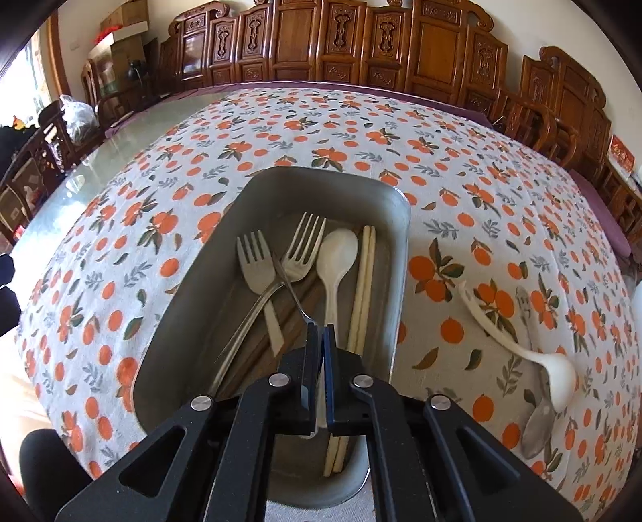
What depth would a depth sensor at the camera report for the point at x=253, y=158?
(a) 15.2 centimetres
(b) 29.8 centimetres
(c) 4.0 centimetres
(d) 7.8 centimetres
(b) 29.8 centimetres
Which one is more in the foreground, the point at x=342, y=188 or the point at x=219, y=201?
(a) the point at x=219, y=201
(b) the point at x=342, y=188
(b) the point at x=342, y=188
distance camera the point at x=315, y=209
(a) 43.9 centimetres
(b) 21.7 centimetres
(b) 21.7 centimetres
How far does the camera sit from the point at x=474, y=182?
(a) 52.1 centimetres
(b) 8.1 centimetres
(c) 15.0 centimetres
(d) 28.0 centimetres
(d) 28.0 centimetres
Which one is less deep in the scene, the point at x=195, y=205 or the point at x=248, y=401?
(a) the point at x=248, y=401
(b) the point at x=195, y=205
(a) the point at x=248, y=401
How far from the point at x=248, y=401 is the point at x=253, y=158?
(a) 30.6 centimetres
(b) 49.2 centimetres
(a) 30.6 centimetres
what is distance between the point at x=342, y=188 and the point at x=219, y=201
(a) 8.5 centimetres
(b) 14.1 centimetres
(b) 14.1 centimetres
